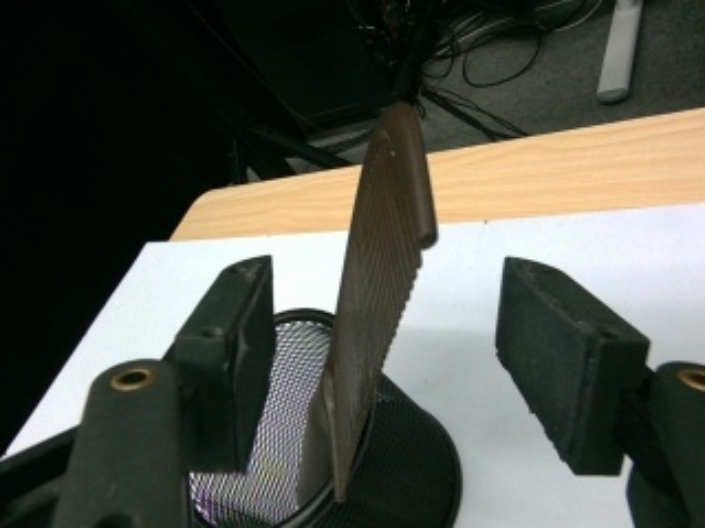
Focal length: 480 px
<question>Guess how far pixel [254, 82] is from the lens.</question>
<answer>about 145.4 centimetres</answer>
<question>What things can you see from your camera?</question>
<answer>I can see a brown comb, a black mesh holder, a white sheet on a wooden table, some cables on the floor, and my own gripper fingers.</answer>
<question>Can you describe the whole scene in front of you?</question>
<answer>My two dark gripper fingers are open above a table with a light wood surface, partly covered by a white sheet. Between them, a brown comb stands in a black mesh holder. Beyond the table, there are tangled cables on a grey floor and a dark area on the left.</answer>
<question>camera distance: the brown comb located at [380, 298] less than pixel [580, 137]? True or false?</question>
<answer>true</answer>
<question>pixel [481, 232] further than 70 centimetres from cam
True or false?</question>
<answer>false</answer>
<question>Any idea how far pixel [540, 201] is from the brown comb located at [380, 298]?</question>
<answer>about 27.1 centimetres</answer>
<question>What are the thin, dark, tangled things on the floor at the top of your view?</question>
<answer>They are cables.</answer>
